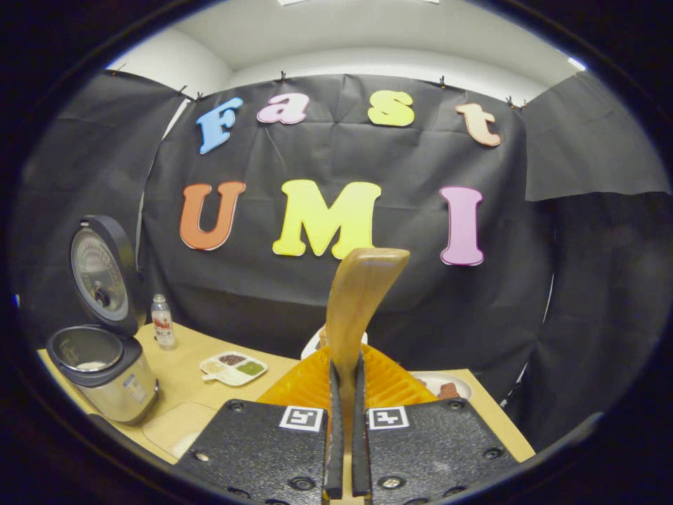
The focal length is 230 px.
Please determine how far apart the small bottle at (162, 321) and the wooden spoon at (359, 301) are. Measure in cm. 65.2
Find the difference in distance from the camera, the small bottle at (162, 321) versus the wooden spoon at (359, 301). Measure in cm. 37.0
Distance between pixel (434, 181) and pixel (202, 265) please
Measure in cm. 90.2
